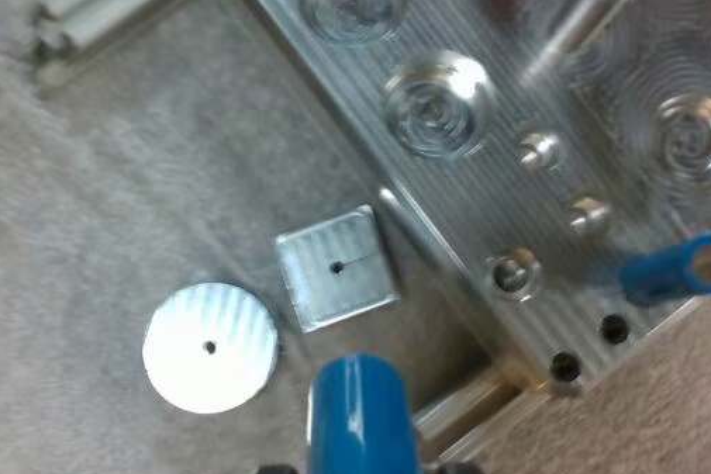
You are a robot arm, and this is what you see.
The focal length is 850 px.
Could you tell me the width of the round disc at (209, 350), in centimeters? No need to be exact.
For the round disc at (209, 350), the width is 5 centimeters.
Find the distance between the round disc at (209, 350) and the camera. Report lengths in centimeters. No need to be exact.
Relative to the camera, the round disc at (209, 350) sits at a depth of 33 centimeters.
